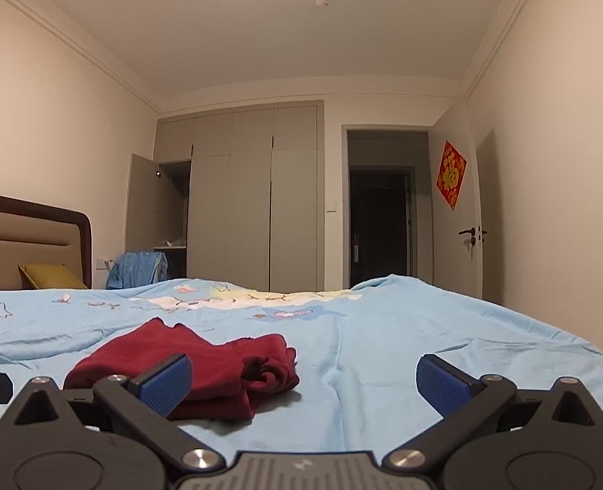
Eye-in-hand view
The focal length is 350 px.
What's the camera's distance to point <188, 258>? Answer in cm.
327.7 cm
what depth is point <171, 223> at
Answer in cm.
375.0 cm
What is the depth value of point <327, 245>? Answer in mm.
3122 mm
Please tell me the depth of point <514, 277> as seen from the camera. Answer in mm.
2213 mm
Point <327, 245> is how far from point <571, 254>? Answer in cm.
204.2 cm
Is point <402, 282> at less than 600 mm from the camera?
no
